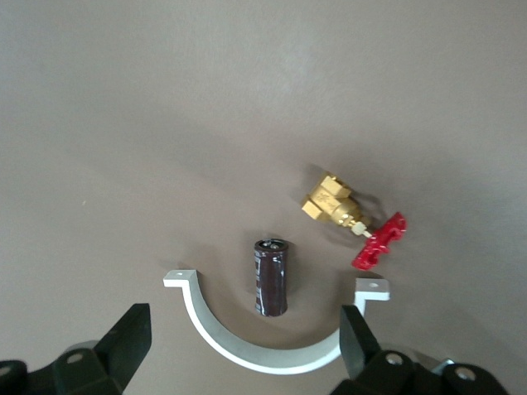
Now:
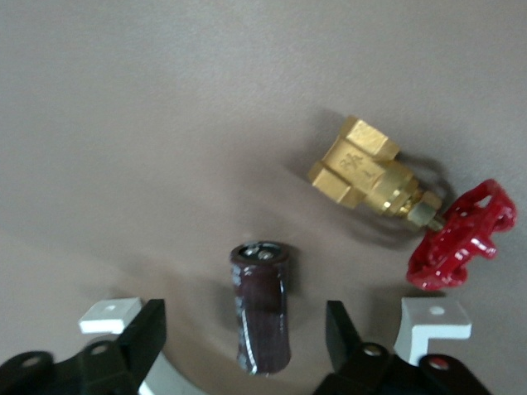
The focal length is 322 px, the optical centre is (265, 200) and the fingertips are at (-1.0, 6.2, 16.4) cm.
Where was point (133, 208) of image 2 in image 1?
[197, 214]
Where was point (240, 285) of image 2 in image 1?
[259, 262]
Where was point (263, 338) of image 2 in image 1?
[271, 294]
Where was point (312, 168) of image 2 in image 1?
[303, 199]
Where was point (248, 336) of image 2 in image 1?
[261, 293]
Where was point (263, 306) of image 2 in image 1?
[271, 275]
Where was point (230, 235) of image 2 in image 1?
[254, 234]
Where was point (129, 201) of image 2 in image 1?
[195, 210]
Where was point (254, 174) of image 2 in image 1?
[270, 198]
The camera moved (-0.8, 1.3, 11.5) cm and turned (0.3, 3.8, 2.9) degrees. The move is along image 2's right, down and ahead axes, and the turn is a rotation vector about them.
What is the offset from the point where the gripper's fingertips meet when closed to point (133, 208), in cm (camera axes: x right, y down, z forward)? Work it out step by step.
Match in image 1: (197, 214)
Lens distortion: small
Without the rotation = (197, 214) rotated by (-0.3, -3.8, -2.9) degrees = (175, 220)
Disparity in x = 175 - 133 = 42 px
Pixels from centre = 175 - 265 = -90 px
Depth = (focal length * move right - pixels from centre * move ahead) / disparity = (322 * (-0.8) - (-90) * 11.5) / 42 = (-257.6 - (-1035)) / 42 = 777.4 / 42 = 18.5 cm
Right of the camera = (x - centre x) * depth / focal length = (133 - 265) * 18.5 / 322 = -7.6 cm
Down from the camera = (y - centre y) * depth / focal length = (208 - 200) * 18.5 / 322 = 0.5 cm
Offset = (right, down, depth) - fingertips = (-7.6, 0.5, 18.5) - (-1.0, 6.2, 16.4) = (-6.6, -5.7, 2.1) cm
Between the fingers? no
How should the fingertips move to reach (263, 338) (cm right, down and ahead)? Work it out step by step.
Match in image 1: (271, 294)
Lens distortion: small
Without the rotation = (271, 294) rotated by (-0.3, -3.8, -2.9) degrees = (254, 296)
Disparity in y = 296 - 338 = -42 px
Pixels from centre = 296 - 200 = 96 px
Depth = (focal length * move down - pixels from centre * move ahead) / disparity = (322 * 1.3 - 96 * 11.5) / (-42) = (418.6 - 1104) / (-42) = -685.4 / (-42) = 16.3 cm
Right of the camera = (x - centre x) * depth / focal length = (263 - 265) * 16.3 / 322 = -0.1 cm
Down from the camera = (y - centre y) * depth / focal length = (338 - 200) * 16.3 / 322 = 7.0 cm
Offset = (right, down, depth) - fingertips = (-0.1, 7.0, 16.3) - (-1.0, 6.2, 16.4) = (0.9, 0.8, -0.1) cm
Between the fingers? yes
